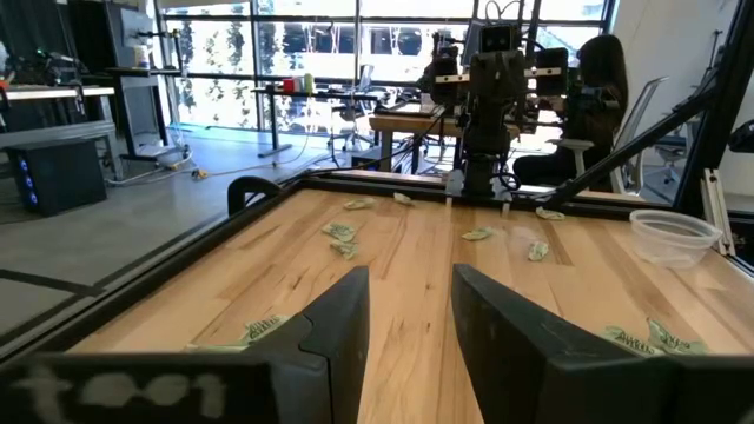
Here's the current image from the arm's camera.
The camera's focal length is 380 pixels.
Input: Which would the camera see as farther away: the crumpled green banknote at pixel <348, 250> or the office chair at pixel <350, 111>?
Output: the office chair
